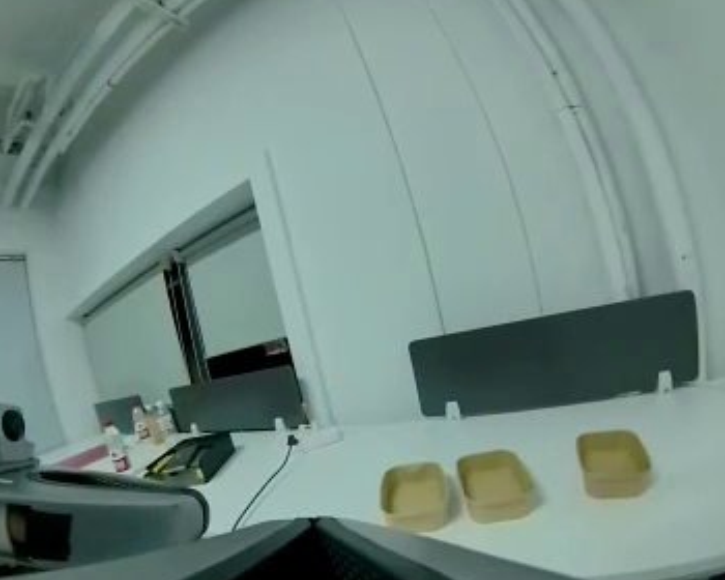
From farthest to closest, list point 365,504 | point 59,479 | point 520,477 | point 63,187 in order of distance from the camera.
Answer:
point 63,187
point 365,504
point 520,477
point 59,479

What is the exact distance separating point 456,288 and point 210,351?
1283mm

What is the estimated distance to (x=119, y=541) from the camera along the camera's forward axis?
7.4cm

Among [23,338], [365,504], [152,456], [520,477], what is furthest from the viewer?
[23,338]

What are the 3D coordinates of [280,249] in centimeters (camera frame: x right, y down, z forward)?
(-30.2, -15.8, 116.4)

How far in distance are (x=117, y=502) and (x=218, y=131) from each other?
1.580 metres

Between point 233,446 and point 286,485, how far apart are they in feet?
1.341

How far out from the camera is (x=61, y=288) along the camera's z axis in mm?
1884

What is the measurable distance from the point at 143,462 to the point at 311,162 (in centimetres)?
131.6

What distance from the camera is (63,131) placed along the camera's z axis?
4.641 ft

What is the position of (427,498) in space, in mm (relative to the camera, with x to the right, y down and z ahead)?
(135, 377, 497)

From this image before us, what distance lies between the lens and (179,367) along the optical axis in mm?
1563

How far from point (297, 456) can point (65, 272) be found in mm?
2560

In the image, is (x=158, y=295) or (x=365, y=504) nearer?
(x=365, y=504)

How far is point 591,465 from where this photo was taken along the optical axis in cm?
46.8

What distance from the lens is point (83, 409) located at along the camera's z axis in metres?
1.773

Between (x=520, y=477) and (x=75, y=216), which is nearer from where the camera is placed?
(x=520, y=477)

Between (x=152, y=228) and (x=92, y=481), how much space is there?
1.736m

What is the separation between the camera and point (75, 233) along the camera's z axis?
5.977ft

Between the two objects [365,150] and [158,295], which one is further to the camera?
[158,295]

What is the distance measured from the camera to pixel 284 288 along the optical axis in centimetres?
115.4

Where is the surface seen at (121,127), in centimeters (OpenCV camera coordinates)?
(-146.2, -113.7, 161.8)

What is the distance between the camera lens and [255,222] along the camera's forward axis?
4.711 feet
